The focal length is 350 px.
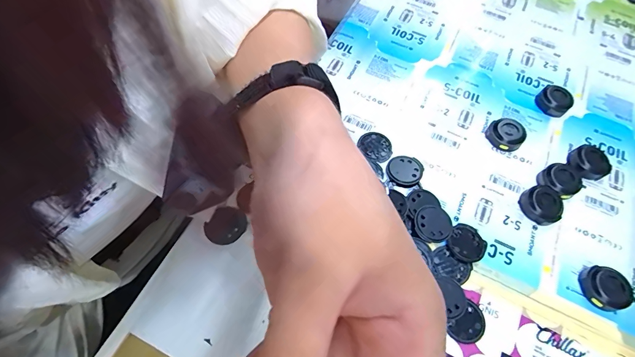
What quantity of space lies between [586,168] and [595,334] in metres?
0.134

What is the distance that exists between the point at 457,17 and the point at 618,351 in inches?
13.52

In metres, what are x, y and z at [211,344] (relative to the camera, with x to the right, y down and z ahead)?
(-0.071, 0.110, 0.230)

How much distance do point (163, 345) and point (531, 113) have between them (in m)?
0.368

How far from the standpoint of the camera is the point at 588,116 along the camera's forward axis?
33.4cm

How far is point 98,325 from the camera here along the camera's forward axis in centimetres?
27.5

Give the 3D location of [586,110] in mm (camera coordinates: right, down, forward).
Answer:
(262, -67, 338)

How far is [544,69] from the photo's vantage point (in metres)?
0.362

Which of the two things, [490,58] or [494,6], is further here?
[494,6]

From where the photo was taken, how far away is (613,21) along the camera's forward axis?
405 millimetres

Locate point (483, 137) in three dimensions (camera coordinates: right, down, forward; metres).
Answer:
(0.153, -0.038, 0.317)

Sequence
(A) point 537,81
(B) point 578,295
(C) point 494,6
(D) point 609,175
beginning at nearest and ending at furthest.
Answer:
(B) point 578,295 → (D) point 609,175 → (A) point 537,81 → (C) point 494,6

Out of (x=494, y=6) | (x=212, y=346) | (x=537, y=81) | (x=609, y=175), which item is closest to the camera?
(x=212, y=346)

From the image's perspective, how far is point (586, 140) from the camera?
32.1 cm

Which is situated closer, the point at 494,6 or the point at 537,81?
the point at 537,81

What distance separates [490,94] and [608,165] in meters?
0.117

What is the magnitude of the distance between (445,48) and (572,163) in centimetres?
16.6

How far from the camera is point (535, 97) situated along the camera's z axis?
1.113 ft

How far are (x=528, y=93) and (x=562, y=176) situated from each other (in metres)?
0.101

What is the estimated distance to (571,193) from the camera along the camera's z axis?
0.287m

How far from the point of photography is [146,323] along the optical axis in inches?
9.08

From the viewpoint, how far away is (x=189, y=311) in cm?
23.7

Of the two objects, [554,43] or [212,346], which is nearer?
[212,346]
